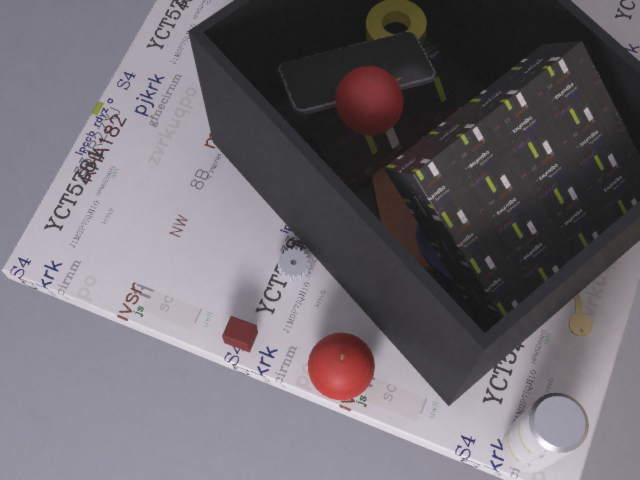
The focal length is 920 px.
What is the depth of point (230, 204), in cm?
103.4
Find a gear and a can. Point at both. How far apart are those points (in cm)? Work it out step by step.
Gear: at (293, 264), depth ≈ 100.6 cm
Can: at (545, 433), depth ≈ 80.5 cm
Offset across the image ≈ 26.8 cm
Depth offset = 100.6 − 80.5 = 20.1 cm
Distance = √(offset across the image² + depth offset²) = √(26.8² + 20.1²) = 33.5 cm
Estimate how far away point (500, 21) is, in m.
0.97
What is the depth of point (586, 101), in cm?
84.5
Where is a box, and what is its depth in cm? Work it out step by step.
Pixel: (521, 177)
Edges: (435, 249), (615, 108)
Span in the image = √((615 − 435)² + (249 − 108)²) = 229 px
Actual span ≈ 21.3 cm
Depth = focal length × actual span ÷ span in the image = 920 × 21.3 ÷ 229 = 85.6 cm
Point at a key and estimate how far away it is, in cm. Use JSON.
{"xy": [580, 320], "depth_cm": 98.0}
